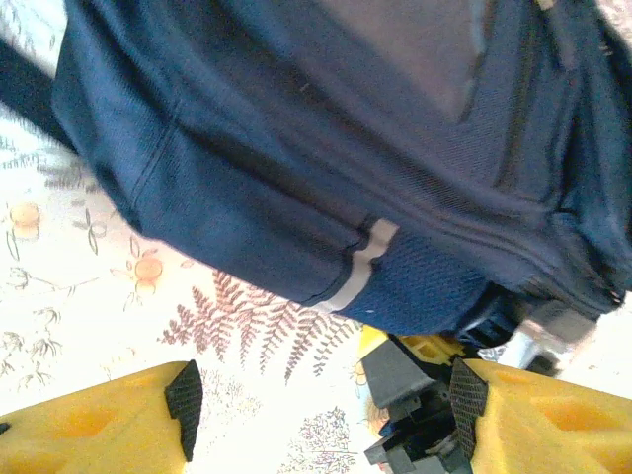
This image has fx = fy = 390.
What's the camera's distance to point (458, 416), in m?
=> About 0.091m
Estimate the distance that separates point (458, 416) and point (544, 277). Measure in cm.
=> About 12.9cm
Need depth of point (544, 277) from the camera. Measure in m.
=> About 0.191m
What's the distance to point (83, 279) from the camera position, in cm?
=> About 18.1cm
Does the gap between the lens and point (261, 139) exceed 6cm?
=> Yes
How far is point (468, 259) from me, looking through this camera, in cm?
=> About 16.7cm
